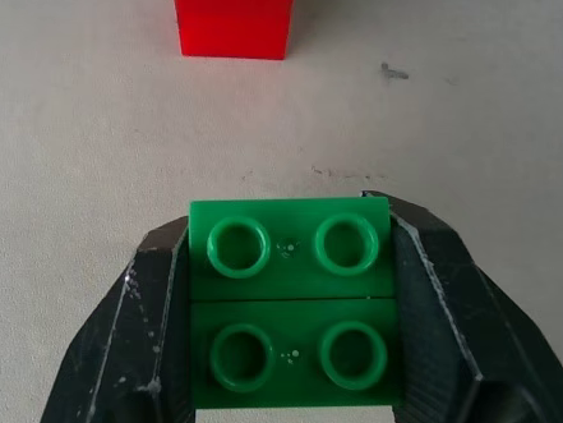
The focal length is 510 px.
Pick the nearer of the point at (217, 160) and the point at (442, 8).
The point at (217, 160)

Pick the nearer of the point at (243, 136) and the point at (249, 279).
The point at (249, 279)

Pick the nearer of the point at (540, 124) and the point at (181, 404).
The point at (181, 404)

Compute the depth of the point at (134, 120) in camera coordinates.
~134 mm

